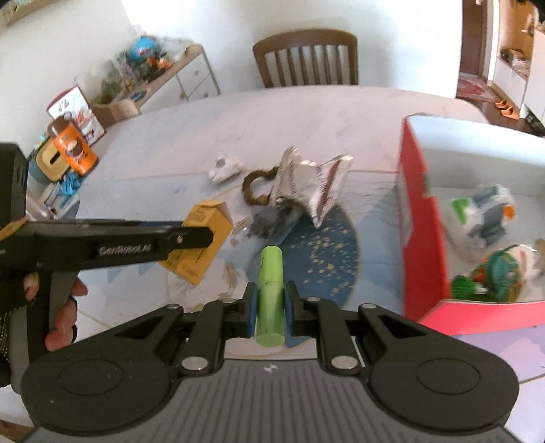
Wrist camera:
Say how far the figurine at [224, 167] is from the green tube at [269, 296]. A rough figure will do. Reply in plain English.
I get 12 inches.

Say how far the red box at [422, 238] is from the yellow carton at [198, 262]. A rough figure will do. Reply in plain English.
I get 8 inches.

Quick check: width of the figurine? A rough figure will do. Reply in plain English.
Probably around 2 inches.

